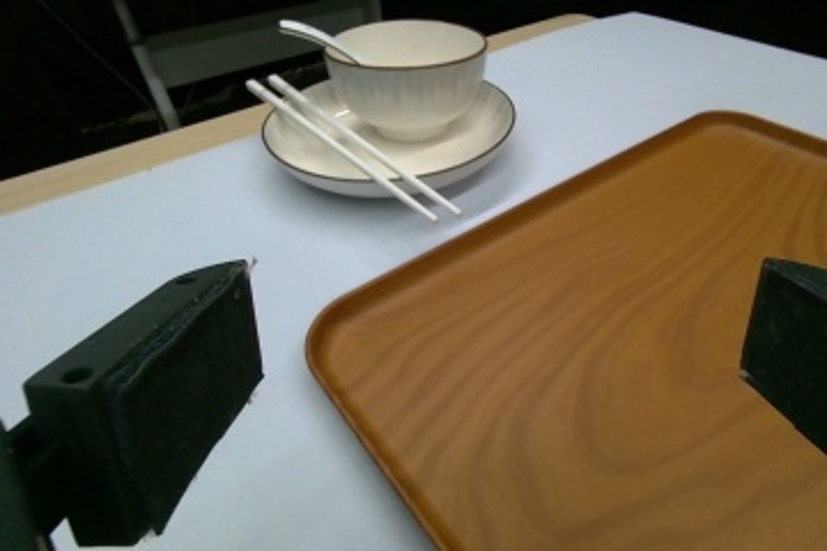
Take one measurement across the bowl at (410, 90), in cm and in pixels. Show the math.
Physical span ≈ 10.2 cm
Edges: (331, 81), (481, 81)
Apparent span = 481 - 331 = 150 px
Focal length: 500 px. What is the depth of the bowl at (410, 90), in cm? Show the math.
Distance = focal length × physical span / apparent span = 500 × 10.2 / 150 = 34.0 cm
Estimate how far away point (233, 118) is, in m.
0.479
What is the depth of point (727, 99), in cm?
44.6
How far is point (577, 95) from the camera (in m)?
0.453
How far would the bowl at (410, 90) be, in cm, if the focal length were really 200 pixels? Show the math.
Distance = focal length × physical span / apparent span = 200 × 10.2 / 150 = 13.6 cm
